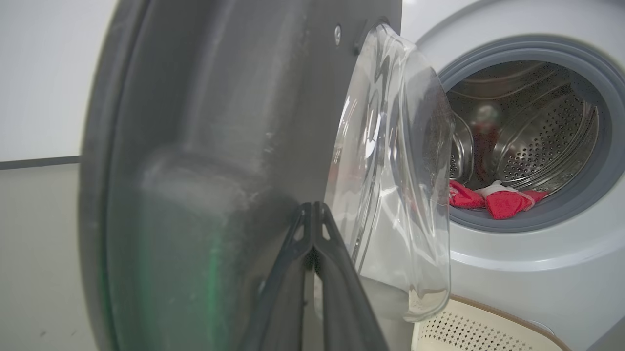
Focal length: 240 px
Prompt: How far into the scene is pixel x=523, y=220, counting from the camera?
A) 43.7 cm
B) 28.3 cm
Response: A)

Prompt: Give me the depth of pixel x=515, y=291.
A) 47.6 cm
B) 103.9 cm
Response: A)

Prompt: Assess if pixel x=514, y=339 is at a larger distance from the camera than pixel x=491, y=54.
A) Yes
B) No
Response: A)

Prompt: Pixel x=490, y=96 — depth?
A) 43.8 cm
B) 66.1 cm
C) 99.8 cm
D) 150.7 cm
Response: B)

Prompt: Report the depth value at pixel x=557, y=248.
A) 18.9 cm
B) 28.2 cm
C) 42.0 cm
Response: C)

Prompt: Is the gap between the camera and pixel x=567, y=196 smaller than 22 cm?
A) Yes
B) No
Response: B)

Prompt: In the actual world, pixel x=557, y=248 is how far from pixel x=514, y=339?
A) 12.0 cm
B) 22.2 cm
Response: B)

